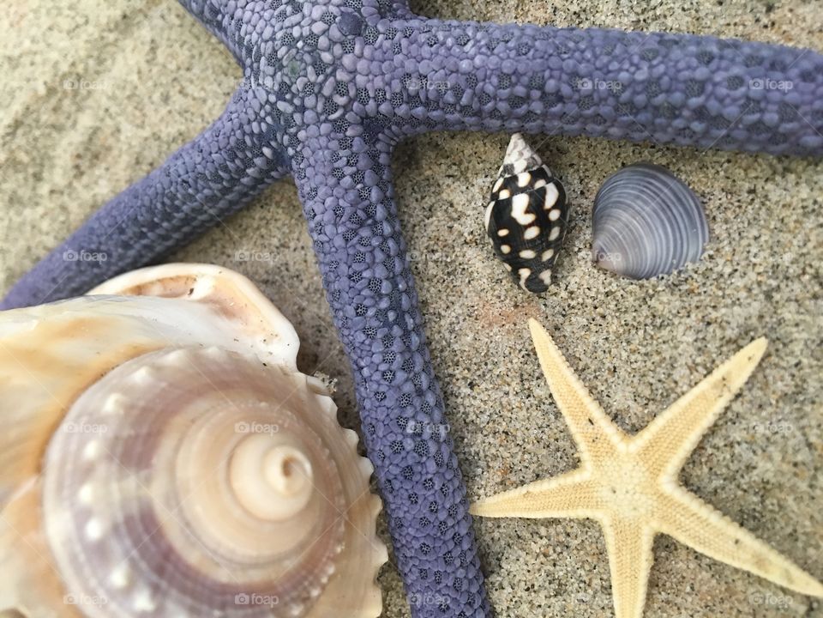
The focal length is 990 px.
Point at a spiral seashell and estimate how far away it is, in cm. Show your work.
Position in the image: (526, 217)
Edge pixels: (518, 133), (535, 293)
Size in the image = sqrt((535 - 518)**2 + (293 - 133)**2) = 161 px
True size ~ 2.4 cm
Depth = focal length * true size / size in the image = 990 * 2.4 / 161 = 14.8 cm
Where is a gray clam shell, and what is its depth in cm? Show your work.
Position in the image: (646, 222)
Edge pixels: (591, 214), (708, 233)
Size in the image = sqrt((708 - 591)**2 + (233 - 214)**2) = 119 px
True size ~ 1.8 cm
Depth = focal length * true size / size in the image = 990 * 1.8 / 119 = 15.0 cm
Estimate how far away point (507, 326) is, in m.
0.157
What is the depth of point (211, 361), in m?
0.144
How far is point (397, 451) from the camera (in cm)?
15.0
